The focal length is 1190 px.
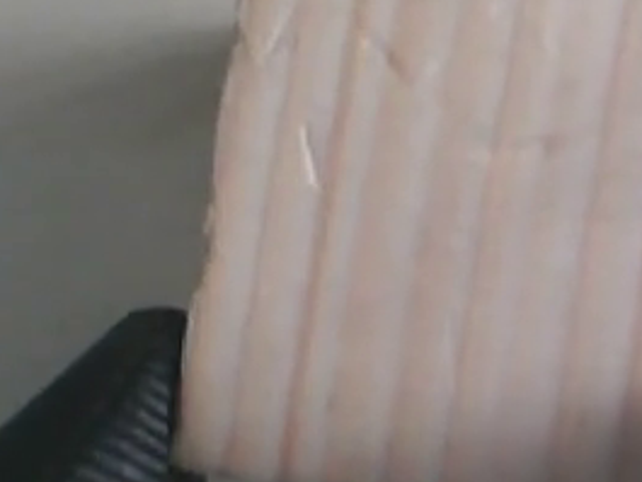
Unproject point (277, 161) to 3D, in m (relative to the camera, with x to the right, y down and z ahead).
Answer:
(-0.004, -0.007, 0.109)

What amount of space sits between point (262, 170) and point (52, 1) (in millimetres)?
72

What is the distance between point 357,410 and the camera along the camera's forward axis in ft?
0.355

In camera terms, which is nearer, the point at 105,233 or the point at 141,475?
the point at 141,475

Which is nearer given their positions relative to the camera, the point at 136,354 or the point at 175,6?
the point at 136,354

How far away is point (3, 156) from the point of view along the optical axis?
17.0 cm

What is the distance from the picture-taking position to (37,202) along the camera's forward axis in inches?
6.67

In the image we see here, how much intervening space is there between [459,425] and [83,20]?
0.089 meters

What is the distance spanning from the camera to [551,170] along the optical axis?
104mm

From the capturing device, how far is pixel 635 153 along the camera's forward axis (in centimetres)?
10.2

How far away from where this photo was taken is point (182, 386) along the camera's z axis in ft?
0.368

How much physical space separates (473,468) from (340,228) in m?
0.024

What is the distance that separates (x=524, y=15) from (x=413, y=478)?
0.041m

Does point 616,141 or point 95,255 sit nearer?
point 616,141

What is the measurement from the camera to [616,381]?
10.4 centimetres

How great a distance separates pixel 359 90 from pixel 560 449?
0.036m

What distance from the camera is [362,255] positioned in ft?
0.355

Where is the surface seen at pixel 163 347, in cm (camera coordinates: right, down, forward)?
(-1.4, 0.9, 11.1)

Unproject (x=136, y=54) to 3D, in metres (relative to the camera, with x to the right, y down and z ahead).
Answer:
(-0.025, -0.026, 0.166)

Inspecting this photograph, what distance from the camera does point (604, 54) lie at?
0.102m

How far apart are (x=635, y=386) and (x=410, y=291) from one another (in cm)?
2.1
